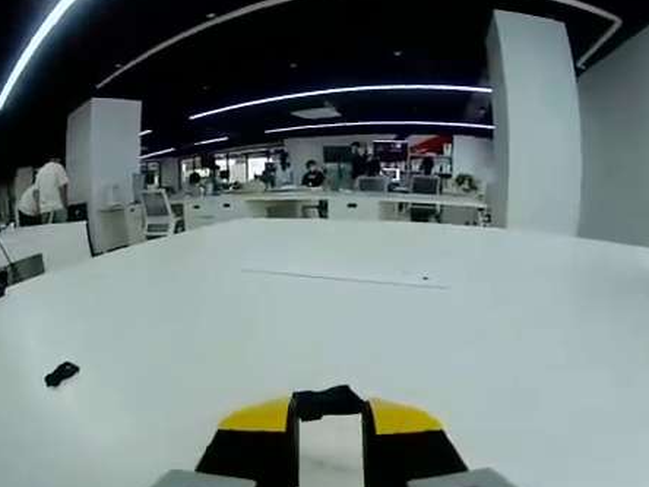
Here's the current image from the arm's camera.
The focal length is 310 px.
Question: Estimate how far from the lens the point at (x=152, y=414) is.
Options: 0.25 m | 0.15 m
Answer: 0.15 m

Question: Estimate how far from the lens the point at (x=426, y=356) is.
Options: 0.12 m | 0.22 m | 0.41 m | 0.76 m
Answer: 0.22 m

Question: Estimate how far from the lens the point at (x=411, y=366) is.
Options: 0.08 m | 0.34 m | 0.21 m | 0.13 m
Answer: 0.21 m

Question: Estimate how far from the lens the point at (x=317, y=344) is.
Options: 0.42 m | 0.70 m | 0.25 m
Answer: 0.25 m

Question: Estimate how far from the lens the point at (x=253, y=319) is.
Options: 0.21 m | 0.30 m
Answer: 0.30 m

Question: Estimate how far from the lens the point at (x=263, y=361) is.
Options: 0.22 m | 0.14 m | 0.09 m
Answer: 0.22 m

Question: distance from camera to the point at (x=525, y=217)?
Options: 17.35 m | 2.28 m | 4.49 m | 8.83 m
Answer: 2.28 m

Question: How far do you reckon the point at (x=411, y=366) is from the point at (x=317, y=344)?
Options: 0.08 m | 0.20 m | 0.13 m | 0.05 m
Answer: 0.08 m

